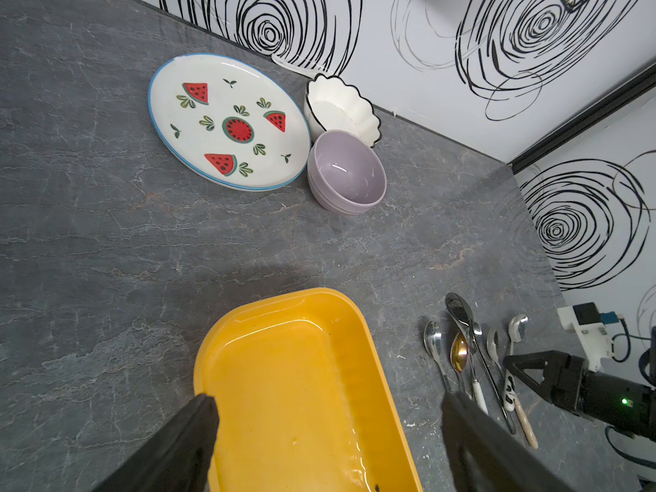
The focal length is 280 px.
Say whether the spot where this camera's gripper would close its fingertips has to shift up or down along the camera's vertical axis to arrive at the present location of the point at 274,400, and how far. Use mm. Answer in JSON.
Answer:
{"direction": "down", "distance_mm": 93}

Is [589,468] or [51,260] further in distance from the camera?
[589,468]

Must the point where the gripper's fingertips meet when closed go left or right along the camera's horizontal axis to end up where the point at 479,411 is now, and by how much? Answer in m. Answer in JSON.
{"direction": "right", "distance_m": 0.044}

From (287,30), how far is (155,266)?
1.423 feet

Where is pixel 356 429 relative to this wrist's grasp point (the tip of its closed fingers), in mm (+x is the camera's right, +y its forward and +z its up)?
(30, 202, -136)

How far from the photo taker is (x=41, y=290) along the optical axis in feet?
0.749

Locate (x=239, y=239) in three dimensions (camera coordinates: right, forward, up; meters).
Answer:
(-0.105, 0.327, 0.007)

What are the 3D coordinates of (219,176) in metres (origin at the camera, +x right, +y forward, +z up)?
(-0.131, 0.332, 0.078)

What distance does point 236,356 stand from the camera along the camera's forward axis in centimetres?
27.2

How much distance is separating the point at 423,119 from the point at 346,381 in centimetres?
59.3

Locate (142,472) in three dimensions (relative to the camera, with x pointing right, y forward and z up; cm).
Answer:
(-4.2, 6.1, -4.7)

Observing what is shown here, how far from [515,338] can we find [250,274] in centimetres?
48.9

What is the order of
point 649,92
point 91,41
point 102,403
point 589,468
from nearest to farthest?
point 102,403 < point 91,41 < point 589,468 < point 649,92

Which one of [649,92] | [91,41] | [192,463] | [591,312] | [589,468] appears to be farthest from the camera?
[649,92]

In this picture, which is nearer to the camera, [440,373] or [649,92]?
[440,373]

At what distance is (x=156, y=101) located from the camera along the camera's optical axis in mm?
326

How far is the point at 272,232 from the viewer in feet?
1.153

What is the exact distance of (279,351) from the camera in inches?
11.53

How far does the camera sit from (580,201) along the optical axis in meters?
0.702

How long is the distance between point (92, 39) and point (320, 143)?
297mm

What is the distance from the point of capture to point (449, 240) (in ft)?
1.723

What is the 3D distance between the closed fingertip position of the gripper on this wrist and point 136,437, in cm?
22.1

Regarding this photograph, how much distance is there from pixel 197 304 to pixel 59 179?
0.559 ft

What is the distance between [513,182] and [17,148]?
959mm

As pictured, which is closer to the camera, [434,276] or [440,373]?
[440,373]

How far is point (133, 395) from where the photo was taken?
229 millimetres

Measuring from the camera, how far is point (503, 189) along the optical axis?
71.8 centimetres
